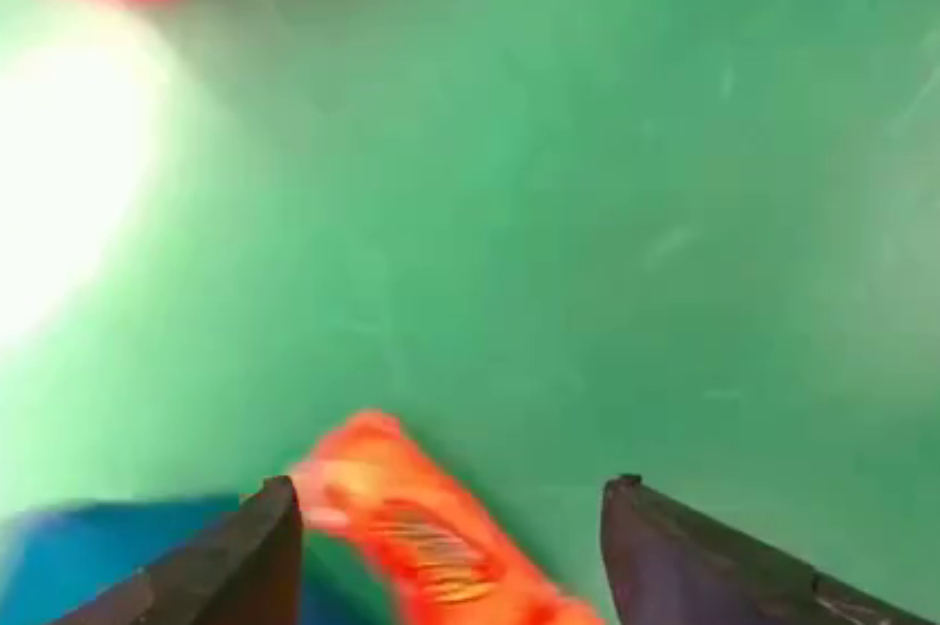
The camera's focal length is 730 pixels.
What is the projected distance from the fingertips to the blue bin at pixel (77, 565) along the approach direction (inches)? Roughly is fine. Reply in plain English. To be level with the blue bin at pixel (77, 565), the gripper must still advance 2 inches.
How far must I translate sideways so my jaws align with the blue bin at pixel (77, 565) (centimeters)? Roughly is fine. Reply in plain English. In the left-right direction, the blue bin at pixel (77, 565) is displaced from the claw by 9 centimeters left.
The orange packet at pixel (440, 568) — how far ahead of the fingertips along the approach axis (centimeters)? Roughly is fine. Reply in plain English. Looking down the gripper's axis, the fingertips are behind the orange packet at pixel (440, 568) by 6 centimeters.
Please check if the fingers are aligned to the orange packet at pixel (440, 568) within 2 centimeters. No.
